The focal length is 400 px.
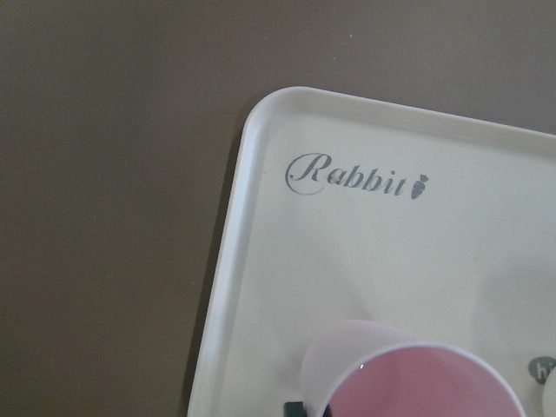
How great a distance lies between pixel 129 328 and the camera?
0.22m

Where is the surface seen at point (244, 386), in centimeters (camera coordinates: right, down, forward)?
(-1.9, 9.6, 22.1)

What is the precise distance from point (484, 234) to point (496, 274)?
0.02 metres

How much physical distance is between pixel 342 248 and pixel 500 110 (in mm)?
141

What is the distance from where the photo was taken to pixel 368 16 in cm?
26.8

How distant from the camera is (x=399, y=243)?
242mm

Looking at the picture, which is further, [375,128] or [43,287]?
[375,128]

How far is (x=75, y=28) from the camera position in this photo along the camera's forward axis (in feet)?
0.82

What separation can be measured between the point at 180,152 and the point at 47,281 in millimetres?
103

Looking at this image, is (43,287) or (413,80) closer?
(43,287)

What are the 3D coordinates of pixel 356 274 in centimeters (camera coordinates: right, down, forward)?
(4.6, 3.7, 23.7)

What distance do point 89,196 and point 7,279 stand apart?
0.06 meters

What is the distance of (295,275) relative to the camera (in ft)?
0.77

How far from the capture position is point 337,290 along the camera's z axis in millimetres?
234

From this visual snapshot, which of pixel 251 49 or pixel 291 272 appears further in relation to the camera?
pixel 251 49

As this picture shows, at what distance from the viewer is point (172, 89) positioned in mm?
249

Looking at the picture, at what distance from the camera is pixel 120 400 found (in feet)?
0.71

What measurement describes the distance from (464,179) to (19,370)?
27.8 cm

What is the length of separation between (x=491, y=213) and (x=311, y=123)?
12.4cm

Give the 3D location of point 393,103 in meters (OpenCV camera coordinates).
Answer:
(0.070, -0.066, 0.248)

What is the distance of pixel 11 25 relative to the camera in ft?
0.81
